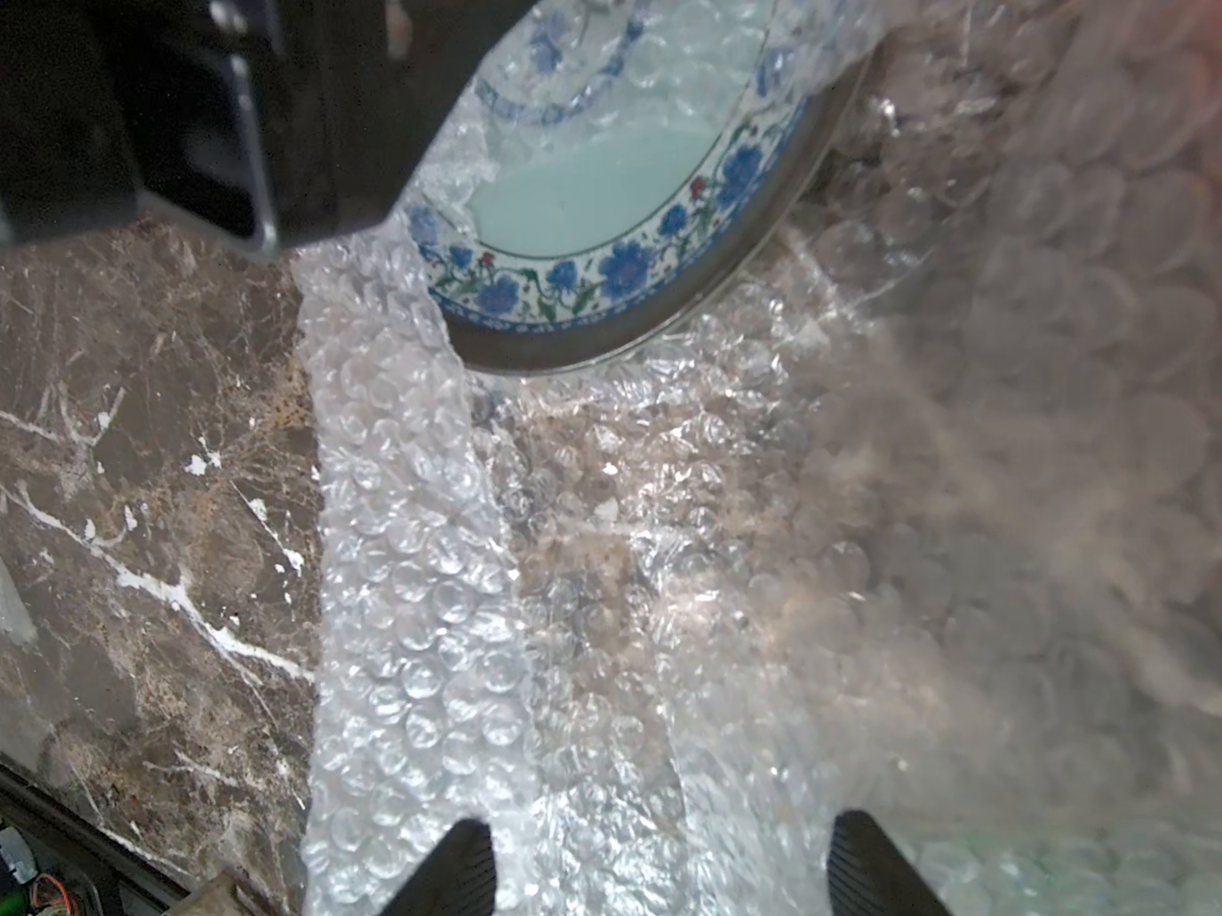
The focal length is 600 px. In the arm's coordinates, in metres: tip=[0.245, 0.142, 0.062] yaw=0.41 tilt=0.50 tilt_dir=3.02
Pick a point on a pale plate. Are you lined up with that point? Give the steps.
Pale plate: pixel (595, 209)
Spot straight below the gripper: (760, 687)
Offset right in the image ≈ -0.040 m
Offset up in the image ≈ 0.101 m
Image right, in the arm's axes = (cos(yaw), sin(yaw)) = (cos(0.41), sin(0.41)) = (0.917, 0.399)
Image up, in the arm's axes = (-sin(yaw), cos(yaw)) = (-0.399, 0.917)
Move = offset right × image right + offset up × image up = -0.040 × (0.917, 0.399) + 0.101 × (-0.399, 0.917) = (-0.077, 0.077) m
Target = tip + move = (0.245, 0.142) + (-0.077, 0.077) = (0.168, 0.219) m
Length of the move = √((-0.077)² + 0.077²) = 0.109 m
Lined up (within 0.02 m)? 0.109 ≥ 0.02, so no
